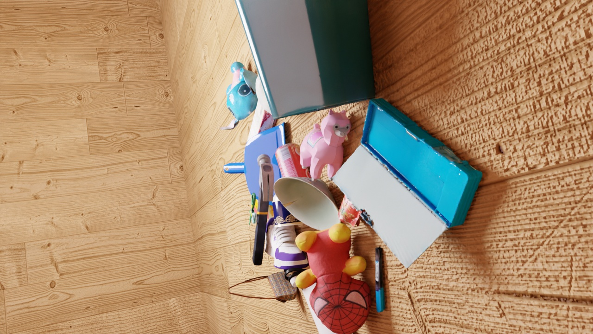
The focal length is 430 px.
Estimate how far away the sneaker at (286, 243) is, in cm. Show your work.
Opposite edges: (273, 223), (292, 269)
True size across the view ≈ 13.3 cm
Size in the image = √((292 − 273)² + (269 − 223)²) = 50 px
Distance = focal length × true size / size in the image = 430 × 13.3 / 50 = 114.4 cm
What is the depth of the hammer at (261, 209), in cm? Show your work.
Opposite edges: (266, 154), (261, 264)
True size across the view ≈ 29.8 cm
Size in the image = √((266 − 261)² + (264 − 154)²) = 110 px
Distance = focal length × true size / size in the image = 430 × 29.8 / 110 = 116.5 cm
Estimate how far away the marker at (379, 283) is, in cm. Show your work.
Opposite edges: (378, 247), (380, 312)
True size across the view ≈ 12.2 cm
Size in the image = √((380 − 378)² + (312 − 247)²) = 65 px
Distance = focal length × true size / size in the image = 430 × 12.2 / 65 = 80.7 cm
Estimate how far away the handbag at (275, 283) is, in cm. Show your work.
Opposite edges: (229, 287), (296, 295)
True size across the view ≈ 19.1 cm
Size in the image = √((296 − 229)² + (295 − 287)²) = 67 px
Distance = focal length × true size / size in the image = 430 × 19.1 / 67 = 122.6 cm
